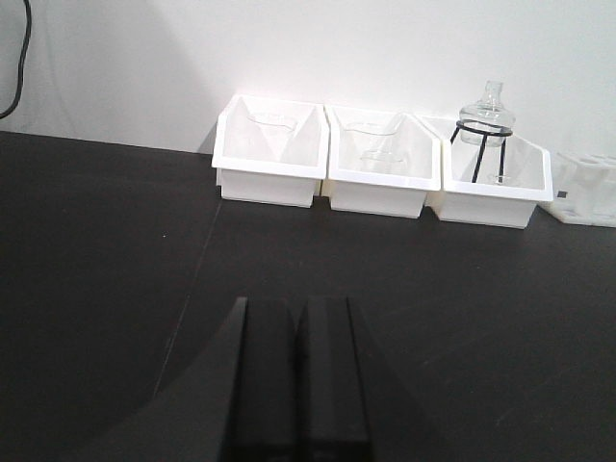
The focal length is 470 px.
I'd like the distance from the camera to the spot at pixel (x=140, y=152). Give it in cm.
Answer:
Roughly 81.8 cm from the viewpoint.
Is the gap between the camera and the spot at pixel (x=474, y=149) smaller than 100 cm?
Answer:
Yes
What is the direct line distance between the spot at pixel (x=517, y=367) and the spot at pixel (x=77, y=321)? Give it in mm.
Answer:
366 mm
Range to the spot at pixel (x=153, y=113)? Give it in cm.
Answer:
83.1 cm or so.
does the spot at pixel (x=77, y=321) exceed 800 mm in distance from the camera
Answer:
No
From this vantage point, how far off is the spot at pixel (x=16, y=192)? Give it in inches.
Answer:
23.9 in.
